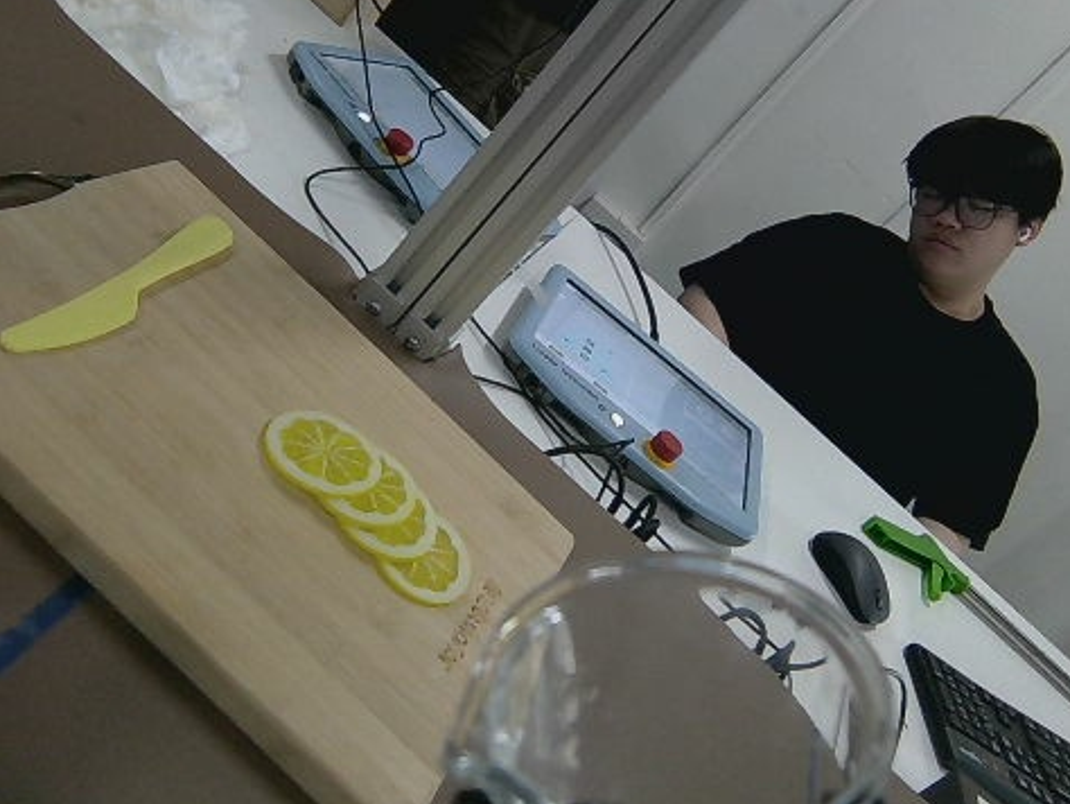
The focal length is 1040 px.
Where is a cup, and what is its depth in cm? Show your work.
Pixel: (658, 687)
Endpoints: (466, 688), (888, 688)
Span in the image = 888 - 466 = 422 px
True span ≈ 8.7 cm
Distance = focal length × true span / span in the image = 1040 × 8.7 / 422 = 21.4 cm
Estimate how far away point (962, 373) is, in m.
1.535
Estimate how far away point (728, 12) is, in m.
0.556
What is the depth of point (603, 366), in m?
1.017
